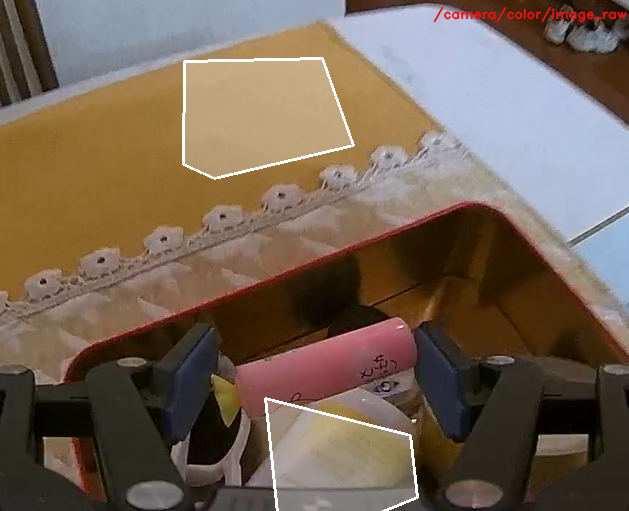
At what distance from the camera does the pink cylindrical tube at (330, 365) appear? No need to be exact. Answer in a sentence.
From the lens, the pink cylindrical tube at (330, 365) is about 0.15 m away.
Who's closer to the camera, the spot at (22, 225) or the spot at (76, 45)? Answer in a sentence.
Between the spot at (22, 225) and the spot at (76, 45), the one closer to the camera is the spot at (22, 225).
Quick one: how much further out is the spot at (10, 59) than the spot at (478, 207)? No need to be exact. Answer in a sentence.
The depth of the spot at (10, 59) exceeds that of the spot at (478, 207) by 0.59 m.
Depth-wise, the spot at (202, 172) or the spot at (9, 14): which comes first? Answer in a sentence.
Out of the spot at (202, 172) and the spot at (9, 14), closest to the camera is the spot at (202, 172).
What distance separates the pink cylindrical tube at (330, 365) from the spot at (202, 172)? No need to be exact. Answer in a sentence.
A string stretched from the pink cylindrical tube at (330, 365) to the spot at (202, 172) would measure 0.20 m.
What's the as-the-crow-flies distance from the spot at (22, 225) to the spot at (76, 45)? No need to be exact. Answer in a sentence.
From the spot at (22, 225) to the spot at (76, 45) it is 0.86 m.
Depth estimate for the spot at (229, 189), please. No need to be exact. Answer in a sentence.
The estimated depth of the spot at (229, 189) from the camera is 0.31 m.
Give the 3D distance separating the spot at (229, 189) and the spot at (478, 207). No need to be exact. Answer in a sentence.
The spot at (478, 207) lies at a distance from the spot at (229, 189) of about 0.15 m.
